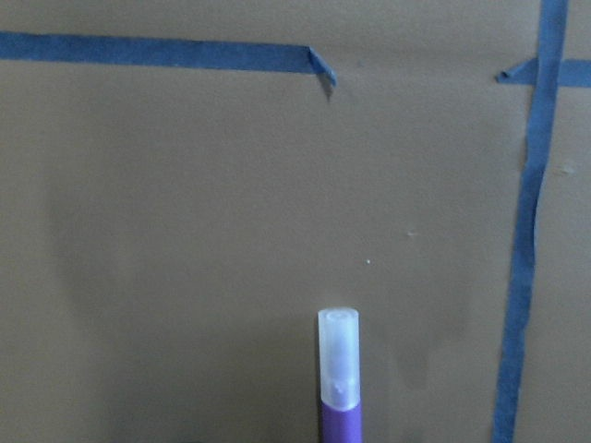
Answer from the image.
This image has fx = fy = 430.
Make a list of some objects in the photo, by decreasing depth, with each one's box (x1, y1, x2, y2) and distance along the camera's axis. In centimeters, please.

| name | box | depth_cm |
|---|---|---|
| purple marker | [319, 307, 362, 443] | 16.5 |
| blue tape | [497, 58, 591, 88] | 16.2 |
| blue tape | [0, 32, 337, 86] | 16.0 |
| blue tape | [492, 0, 568, 443] | 16.0 |

